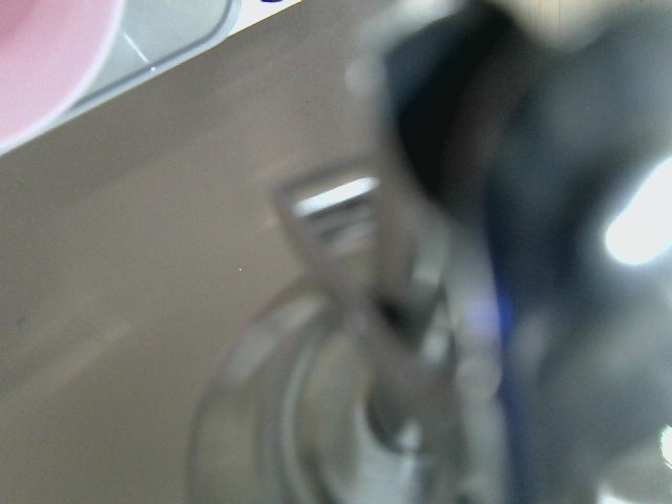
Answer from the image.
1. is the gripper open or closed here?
too blurry to tell
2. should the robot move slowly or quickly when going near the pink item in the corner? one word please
slowly
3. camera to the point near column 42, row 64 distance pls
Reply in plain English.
Approximately 94mm.
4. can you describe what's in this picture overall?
a very blurry metallic and dark object fills the middle and right side, close to the camera. behind it is a plain brownish-grey surface, with part of a pink rounded item and a grey tray-like edge in the top left corner. there are bright glares on the right.
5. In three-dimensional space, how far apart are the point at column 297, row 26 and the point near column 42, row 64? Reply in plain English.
My estimate is 158mm.
